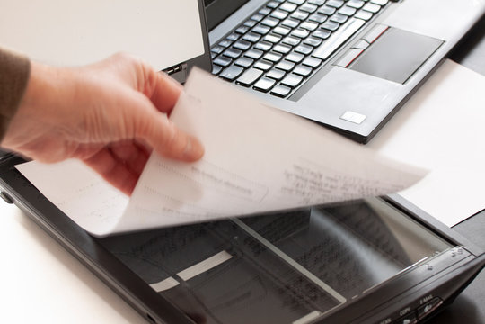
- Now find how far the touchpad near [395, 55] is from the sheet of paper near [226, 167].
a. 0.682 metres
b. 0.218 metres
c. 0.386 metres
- c.
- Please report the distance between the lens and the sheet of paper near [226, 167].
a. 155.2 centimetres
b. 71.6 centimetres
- b.
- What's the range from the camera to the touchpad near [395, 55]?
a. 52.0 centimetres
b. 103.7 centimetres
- b.
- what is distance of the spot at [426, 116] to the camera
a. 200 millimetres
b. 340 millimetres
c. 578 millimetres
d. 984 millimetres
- d.
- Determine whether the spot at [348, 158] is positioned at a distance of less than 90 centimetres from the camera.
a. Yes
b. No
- a.
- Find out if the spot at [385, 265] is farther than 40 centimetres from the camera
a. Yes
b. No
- a.
